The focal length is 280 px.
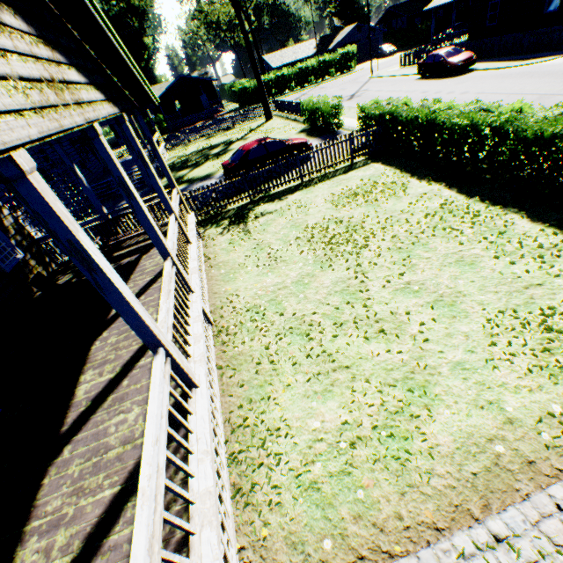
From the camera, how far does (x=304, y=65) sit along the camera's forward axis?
142ft

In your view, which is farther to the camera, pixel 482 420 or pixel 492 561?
pixel 482 420

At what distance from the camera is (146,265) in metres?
8.14

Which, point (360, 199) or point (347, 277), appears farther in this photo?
point (360, 199)

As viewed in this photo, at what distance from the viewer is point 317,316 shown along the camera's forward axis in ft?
20.4

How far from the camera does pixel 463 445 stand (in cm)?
375

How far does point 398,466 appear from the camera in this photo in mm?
3754

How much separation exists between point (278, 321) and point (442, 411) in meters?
3.48

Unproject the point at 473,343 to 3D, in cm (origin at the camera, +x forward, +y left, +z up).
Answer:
(480, -328, -106)

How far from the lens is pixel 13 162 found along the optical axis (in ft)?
7.29

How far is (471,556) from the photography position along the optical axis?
2988 mm

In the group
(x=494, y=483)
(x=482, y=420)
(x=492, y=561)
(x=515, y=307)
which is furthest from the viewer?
(x=515, y=307)

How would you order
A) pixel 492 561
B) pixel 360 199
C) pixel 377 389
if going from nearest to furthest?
pixel 492 561
pixel 377 389
pixel 360 199

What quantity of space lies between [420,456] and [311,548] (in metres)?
1.77

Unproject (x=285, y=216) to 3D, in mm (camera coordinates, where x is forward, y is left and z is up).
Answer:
(10516, -148, 2415)

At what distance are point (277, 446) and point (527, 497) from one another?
10.1 ft

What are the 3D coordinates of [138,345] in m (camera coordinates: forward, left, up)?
(5.50, 2.79, -1.25)

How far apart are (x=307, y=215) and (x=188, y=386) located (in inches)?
296

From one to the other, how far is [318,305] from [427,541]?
4136 millimetres

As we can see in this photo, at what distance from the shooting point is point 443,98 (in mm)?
17641

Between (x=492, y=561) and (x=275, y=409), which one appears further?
(x=275, y=409)

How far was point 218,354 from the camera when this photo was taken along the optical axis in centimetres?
611

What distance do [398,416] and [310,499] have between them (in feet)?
5.58
